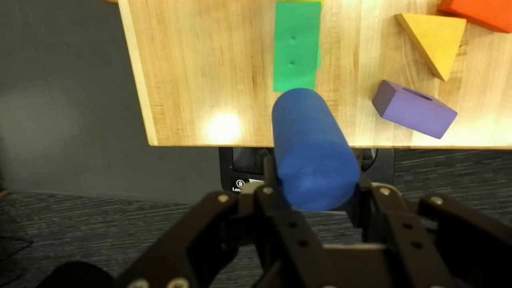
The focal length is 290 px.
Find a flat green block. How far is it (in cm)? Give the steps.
Location: (297, 46)
Edge pixels: (274, 45), (319, 47)
Span in pixels = √((319 - 274)² + (47 - 45)²) = 45 px
Real span ≈ 3.8 cm
Distance = focal length · real span / span in pixels = 290 · 3.8 / 45 = 24.5 cm
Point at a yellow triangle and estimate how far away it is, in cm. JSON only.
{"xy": [436, 40], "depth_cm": 35.1}
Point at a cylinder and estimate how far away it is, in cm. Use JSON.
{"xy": [312, 152], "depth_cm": 13.8}
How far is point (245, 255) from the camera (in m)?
1.941
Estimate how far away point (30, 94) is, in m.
1.875
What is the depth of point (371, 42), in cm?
40.3
